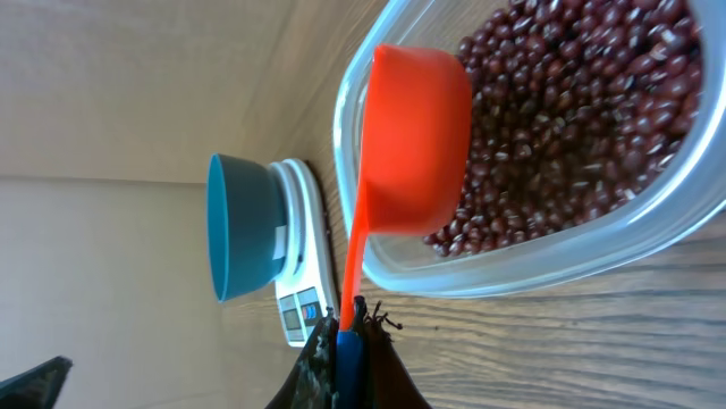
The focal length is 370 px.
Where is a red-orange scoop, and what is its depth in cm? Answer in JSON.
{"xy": [416, 115], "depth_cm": 9.9}
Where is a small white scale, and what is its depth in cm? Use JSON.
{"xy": [306, 293], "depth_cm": 39.6}
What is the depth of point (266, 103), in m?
0.619
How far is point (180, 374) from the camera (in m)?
1.042
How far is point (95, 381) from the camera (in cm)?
95.7
